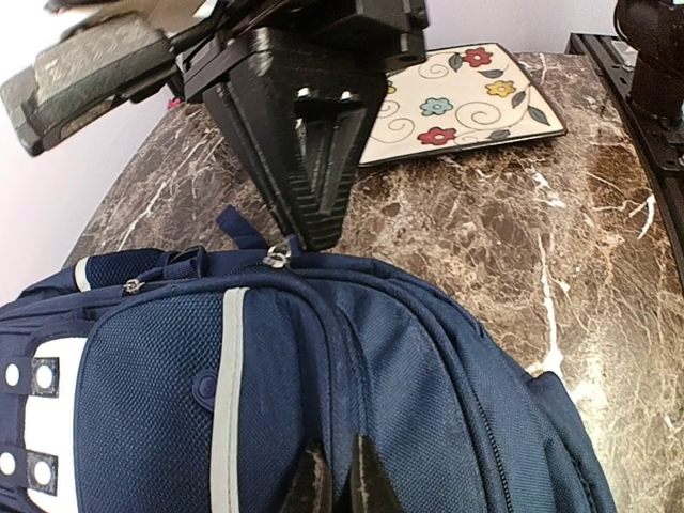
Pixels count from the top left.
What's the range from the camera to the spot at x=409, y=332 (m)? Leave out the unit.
0.123
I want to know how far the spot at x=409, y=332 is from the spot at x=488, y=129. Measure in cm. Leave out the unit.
27.2
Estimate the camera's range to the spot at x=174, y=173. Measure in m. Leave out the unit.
0.460
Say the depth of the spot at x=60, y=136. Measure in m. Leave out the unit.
0.079
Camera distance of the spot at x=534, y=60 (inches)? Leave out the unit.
15.0
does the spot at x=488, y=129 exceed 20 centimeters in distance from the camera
Yes.
